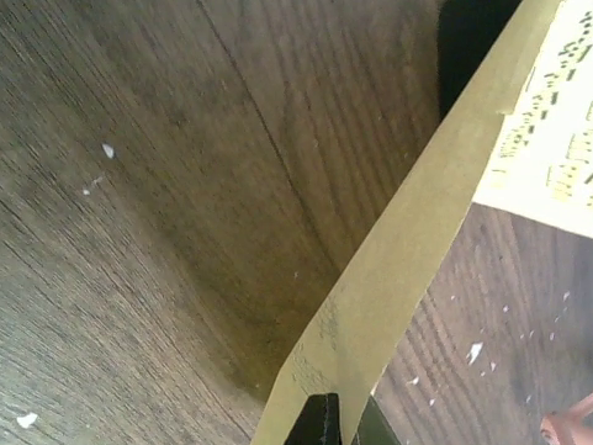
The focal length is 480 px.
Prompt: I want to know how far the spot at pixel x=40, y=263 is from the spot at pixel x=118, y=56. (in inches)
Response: 2.4 inches

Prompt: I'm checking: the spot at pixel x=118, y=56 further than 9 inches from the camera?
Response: No

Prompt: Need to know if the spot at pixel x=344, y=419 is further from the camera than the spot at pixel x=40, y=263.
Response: No

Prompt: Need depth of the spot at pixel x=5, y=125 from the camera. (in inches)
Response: 5.0 inches

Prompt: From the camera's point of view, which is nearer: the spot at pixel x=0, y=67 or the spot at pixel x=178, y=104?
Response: The spot at pixel x=0, y=67

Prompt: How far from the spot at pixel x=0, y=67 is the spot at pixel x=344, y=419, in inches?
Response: 4.6 inches

